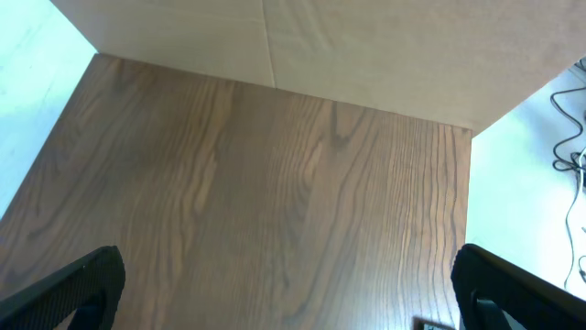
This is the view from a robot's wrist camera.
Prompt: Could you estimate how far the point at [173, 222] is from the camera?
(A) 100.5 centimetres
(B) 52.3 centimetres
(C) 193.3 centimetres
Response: (B)

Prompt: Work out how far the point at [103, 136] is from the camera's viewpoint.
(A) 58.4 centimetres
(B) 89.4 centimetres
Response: (A)

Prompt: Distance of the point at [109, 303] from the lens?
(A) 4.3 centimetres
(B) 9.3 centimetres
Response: (B)

